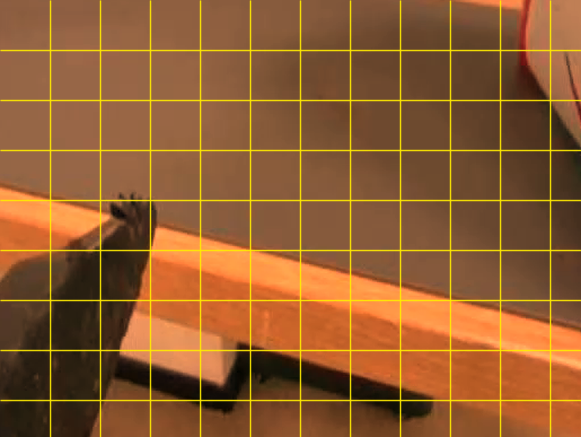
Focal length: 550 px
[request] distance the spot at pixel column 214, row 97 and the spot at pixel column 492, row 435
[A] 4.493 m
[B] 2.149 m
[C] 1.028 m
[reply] [C]
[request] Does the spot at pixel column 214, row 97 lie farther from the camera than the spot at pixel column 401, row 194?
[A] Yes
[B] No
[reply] [A]
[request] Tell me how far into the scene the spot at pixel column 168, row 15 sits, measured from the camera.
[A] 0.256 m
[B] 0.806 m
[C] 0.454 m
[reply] [C]
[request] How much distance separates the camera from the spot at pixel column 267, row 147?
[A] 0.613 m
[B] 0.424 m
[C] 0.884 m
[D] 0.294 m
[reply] [D]
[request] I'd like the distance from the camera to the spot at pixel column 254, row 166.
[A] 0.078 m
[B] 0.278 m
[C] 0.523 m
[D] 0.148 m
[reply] [B]
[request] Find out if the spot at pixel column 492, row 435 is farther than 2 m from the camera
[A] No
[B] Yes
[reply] [A]
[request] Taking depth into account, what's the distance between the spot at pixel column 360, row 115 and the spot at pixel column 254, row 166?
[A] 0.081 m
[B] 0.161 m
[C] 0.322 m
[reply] [A]
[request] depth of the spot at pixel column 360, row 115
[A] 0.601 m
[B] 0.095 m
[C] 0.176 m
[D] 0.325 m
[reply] [D]
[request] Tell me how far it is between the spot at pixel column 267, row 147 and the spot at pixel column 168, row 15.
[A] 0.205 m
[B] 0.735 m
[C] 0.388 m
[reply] [A]
